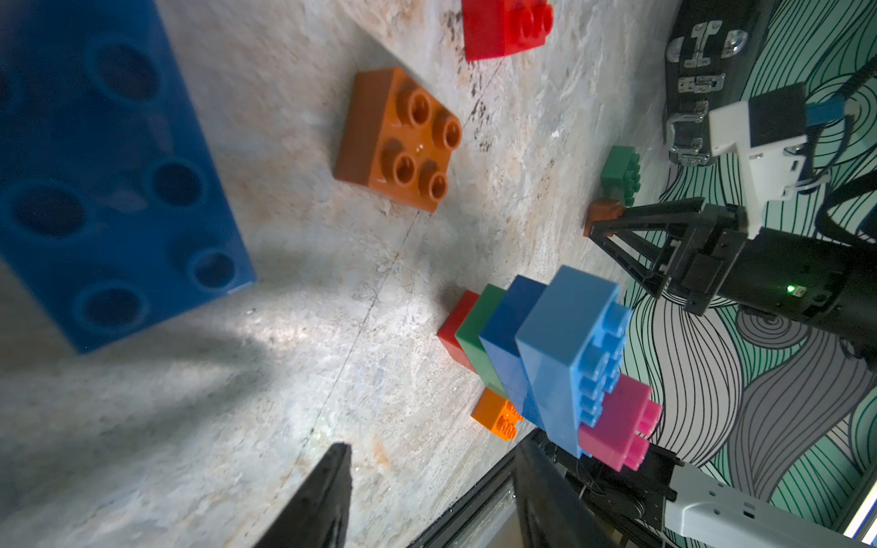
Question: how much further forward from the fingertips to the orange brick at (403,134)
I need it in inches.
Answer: 1.6 in

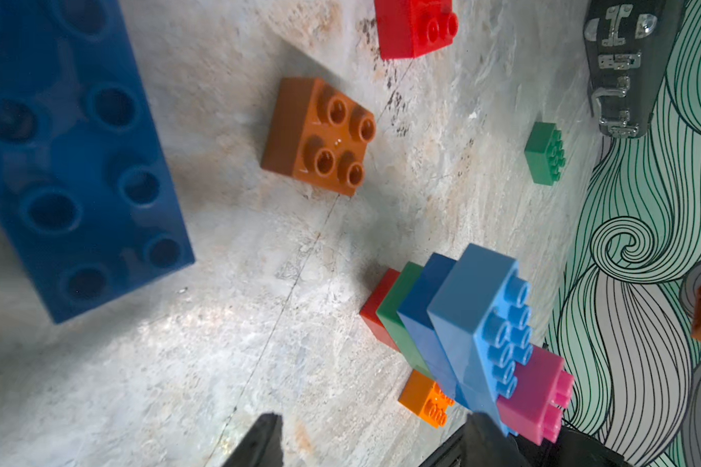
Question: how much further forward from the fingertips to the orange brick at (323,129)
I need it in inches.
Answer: 2.3 in

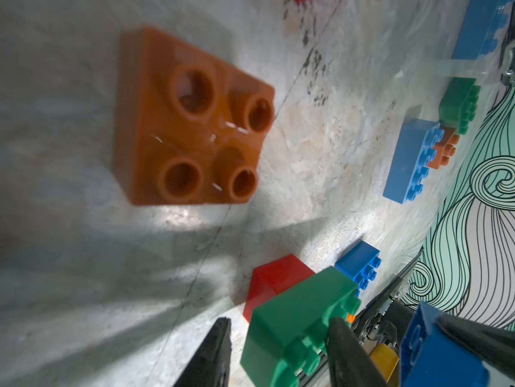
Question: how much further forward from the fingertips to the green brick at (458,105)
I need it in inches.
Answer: 7.0 in

